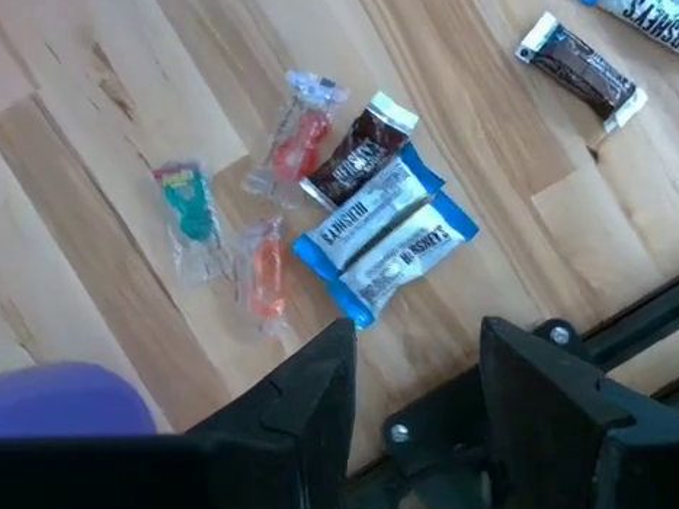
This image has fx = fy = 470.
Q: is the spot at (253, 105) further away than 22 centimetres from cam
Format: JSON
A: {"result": true}
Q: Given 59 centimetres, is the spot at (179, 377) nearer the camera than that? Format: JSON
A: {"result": true}
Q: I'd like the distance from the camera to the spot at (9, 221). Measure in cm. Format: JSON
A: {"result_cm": 30.9}
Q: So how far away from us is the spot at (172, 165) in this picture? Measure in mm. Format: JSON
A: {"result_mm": 299}
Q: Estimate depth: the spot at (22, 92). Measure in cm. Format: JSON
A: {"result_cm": 30.6}
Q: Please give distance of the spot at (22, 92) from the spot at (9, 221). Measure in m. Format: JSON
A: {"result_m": 0.080}
